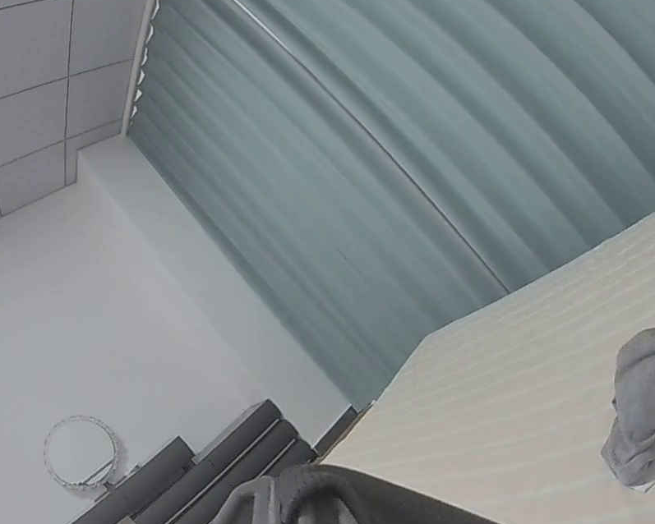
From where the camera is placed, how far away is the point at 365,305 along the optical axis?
252.2 centimetres

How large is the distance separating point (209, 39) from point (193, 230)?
1.43m

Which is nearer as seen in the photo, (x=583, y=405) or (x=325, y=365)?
(x=583, y=405)

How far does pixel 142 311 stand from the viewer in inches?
116.92

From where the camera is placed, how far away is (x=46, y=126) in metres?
2.43

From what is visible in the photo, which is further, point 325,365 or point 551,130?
point 325,365

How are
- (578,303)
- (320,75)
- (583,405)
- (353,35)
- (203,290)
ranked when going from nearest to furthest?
(583,405) → (578,303) → (353,35) → (320,75) → (203,290)

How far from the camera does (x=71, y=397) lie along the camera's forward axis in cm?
249.1

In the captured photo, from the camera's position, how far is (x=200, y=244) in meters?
3.10

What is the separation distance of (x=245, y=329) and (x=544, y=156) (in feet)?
7.28

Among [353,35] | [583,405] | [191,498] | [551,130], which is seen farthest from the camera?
[191,498]

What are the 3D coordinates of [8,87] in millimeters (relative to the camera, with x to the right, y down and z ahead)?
(-1817, -1031, 1941)

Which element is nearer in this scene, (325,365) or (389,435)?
(389,435)

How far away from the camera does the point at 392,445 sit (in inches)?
45.48

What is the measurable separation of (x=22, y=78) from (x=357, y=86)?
6.309 feet

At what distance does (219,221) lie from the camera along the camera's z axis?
301.2cm

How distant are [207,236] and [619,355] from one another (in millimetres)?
2941

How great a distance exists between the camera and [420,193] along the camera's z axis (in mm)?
1949

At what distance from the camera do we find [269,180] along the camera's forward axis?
249.5 centimetres

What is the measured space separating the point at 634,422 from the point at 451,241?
152.7 cm

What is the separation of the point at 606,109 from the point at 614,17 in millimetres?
312

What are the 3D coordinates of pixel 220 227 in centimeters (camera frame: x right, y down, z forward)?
(-77.4, -25.6, 302.9)

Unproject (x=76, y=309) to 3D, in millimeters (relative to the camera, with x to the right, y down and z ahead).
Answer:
(-1809, 346, 2750)
